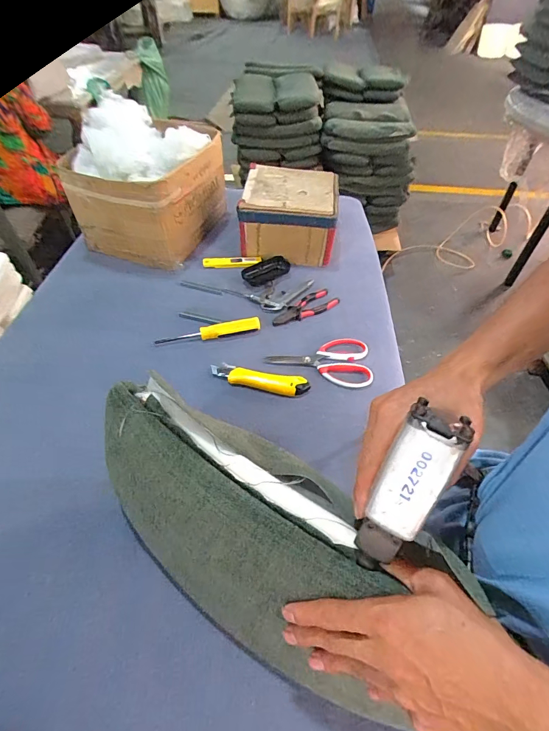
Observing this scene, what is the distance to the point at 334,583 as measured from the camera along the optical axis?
0.924ft

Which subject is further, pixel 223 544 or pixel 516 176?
pixel 516 176

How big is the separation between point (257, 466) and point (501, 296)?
7.593 feet

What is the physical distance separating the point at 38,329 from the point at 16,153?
4.472 feet

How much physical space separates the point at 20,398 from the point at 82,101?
1.904m

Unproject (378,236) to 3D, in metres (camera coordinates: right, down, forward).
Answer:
(0.614, -0.760, 2.146)

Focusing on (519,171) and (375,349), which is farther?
(519,171)

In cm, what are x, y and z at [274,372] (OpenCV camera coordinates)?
(-0.1, 1.2, 65.0)

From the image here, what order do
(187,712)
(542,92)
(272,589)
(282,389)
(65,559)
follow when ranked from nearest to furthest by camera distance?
(272,589), (187,712), (65,559), (282,389), (542,92)

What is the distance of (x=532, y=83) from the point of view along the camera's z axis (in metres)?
1.574

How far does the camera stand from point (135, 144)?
841mm

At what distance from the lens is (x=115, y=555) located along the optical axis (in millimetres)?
442

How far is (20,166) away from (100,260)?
1.197 m

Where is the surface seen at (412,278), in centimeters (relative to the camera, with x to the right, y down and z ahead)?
(81.3, -50.9, 214.3)

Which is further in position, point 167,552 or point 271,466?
point 167,552

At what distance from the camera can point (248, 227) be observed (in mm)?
823

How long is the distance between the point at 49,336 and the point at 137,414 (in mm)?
465

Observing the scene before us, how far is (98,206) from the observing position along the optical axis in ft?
2.567

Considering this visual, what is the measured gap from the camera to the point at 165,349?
2.237 ft

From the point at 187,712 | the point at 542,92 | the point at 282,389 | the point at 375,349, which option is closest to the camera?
the point at 187,712

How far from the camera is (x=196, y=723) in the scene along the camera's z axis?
1.176 ft

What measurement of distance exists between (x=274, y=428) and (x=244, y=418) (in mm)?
50

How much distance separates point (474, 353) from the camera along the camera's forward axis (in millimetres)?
314
